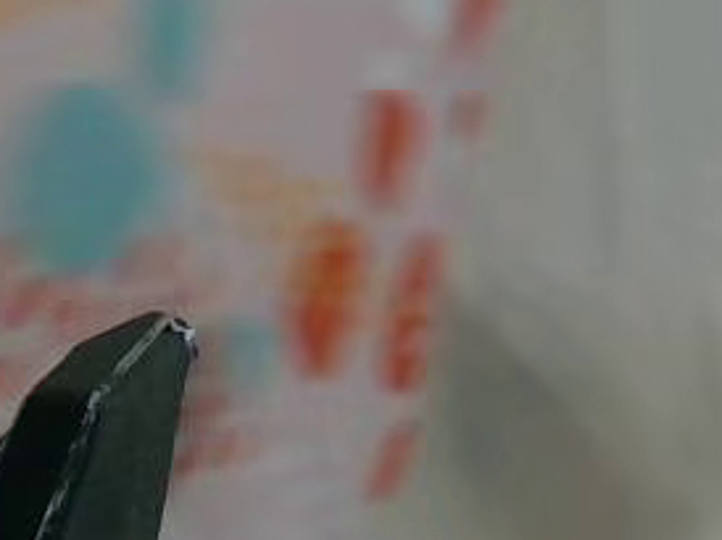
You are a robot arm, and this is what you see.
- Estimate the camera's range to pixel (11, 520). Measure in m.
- Approximately 0.078 m.
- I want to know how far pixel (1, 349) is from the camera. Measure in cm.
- Approximately 13.3 cm.
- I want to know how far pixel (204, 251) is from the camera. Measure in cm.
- Approximately 15.5 cm.
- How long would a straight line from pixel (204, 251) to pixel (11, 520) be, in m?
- Approximately 0.079 m.
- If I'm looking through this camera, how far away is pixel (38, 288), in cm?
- Approximately 13.6 cm.
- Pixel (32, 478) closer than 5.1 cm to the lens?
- No.
